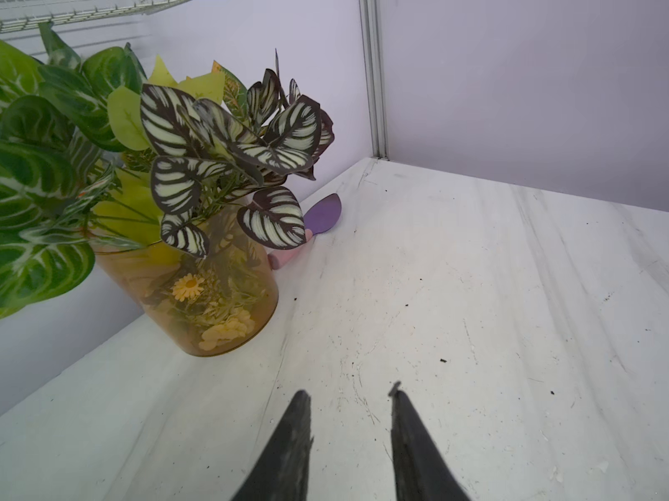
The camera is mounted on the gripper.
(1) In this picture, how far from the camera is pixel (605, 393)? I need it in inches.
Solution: 9.5 in
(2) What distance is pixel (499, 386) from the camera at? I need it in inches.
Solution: 10.4 in
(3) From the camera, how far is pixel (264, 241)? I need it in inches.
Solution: 9.9 in
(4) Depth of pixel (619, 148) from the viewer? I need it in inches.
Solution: 17.0 in
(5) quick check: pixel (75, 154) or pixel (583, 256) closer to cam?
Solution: Pixel (75, 154)
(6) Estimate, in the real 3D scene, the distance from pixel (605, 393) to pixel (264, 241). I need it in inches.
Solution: 13.2 in
